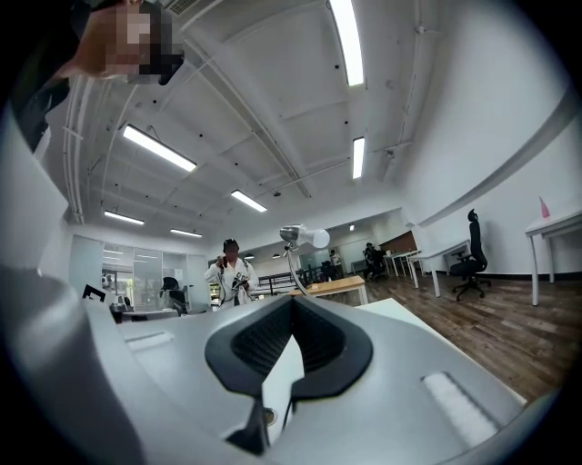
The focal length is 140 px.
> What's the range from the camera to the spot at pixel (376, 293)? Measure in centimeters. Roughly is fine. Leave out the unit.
297
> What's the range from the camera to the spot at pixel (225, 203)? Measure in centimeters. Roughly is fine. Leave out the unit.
433
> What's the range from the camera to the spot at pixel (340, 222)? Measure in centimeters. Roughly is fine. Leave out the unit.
390
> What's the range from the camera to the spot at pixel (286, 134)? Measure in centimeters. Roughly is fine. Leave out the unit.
226
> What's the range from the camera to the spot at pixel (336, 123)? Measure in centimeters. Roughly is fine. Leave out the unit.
208
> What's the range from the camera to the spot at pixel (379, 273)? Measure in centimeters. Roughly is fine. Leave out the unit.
428
